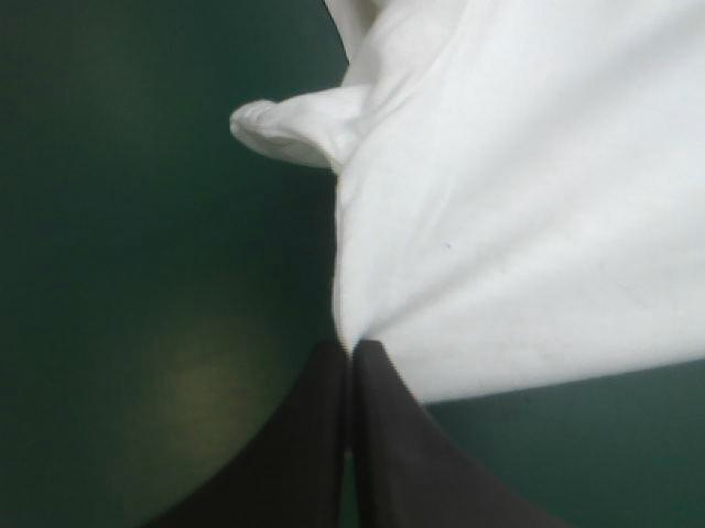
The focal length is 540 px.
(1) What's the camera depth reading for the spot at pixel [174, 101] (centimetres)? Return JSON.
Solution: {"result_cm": 26.2}
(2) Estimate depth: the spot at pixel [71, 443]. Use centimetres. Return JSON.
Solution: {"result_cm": 25.7}
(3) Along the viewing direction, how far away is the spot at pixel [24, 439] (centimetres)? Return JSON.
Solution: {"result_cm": 26.1}
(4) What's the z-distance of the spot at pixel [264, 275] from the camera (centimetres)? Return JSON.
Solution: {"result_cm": 25.2}
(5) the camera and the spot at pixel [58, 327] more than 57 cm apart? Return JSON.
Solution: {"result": false}
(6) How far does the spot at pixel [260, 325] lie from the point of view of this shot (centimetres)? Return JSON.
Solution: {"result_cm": 25.1}
